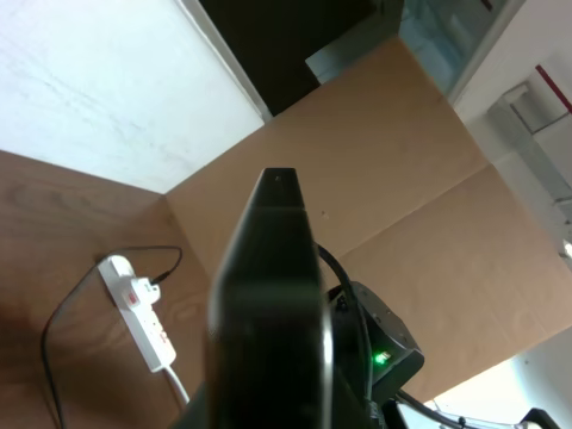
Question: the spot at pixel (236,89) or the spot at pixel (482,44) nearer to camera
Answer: spot at pixel (236,89)

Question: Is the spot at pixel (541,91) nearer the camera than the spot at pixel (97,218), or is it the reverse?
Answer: spot at pixel (97,218)

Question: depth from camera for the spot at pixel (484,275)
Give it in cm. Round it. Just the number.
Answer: 93

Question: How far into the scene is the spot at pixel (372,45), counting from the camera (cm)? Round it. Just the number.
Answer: 106

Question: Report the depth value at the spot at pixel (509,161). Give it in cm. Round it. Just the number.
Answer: 351

